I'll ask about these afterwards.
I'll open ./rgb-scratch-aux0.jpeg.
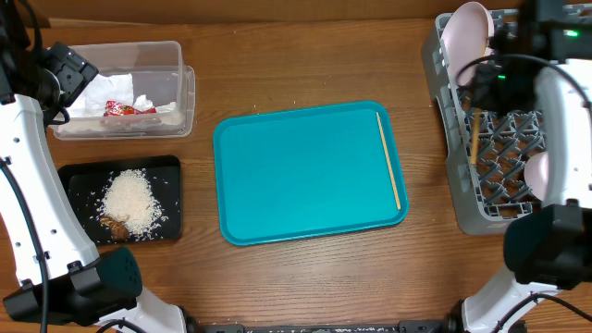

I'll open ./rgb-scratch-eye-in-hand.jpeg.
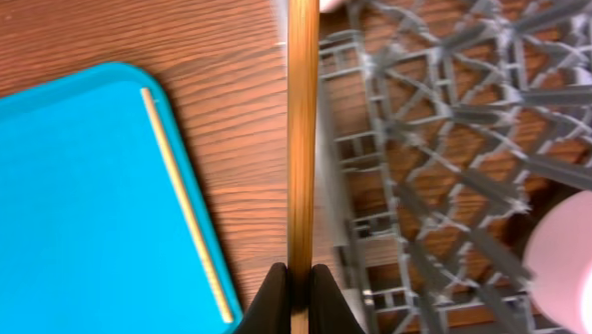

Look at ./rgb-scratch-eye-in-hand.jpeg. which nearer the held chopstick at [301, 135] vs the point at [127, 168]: the held chopstick at [301, 135]
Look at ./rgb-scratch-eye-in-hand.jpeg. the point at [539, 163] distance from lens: 24.6 centimetres
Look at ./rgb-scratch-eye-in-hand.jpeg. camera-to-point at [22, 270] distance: 35.0 centimetres
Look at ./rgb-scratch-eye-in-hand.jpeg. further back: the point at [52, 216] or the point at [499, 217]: the point at [52, 216]
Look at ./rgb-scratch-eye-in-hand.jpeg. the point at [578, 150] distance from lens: 26.2 centimetres
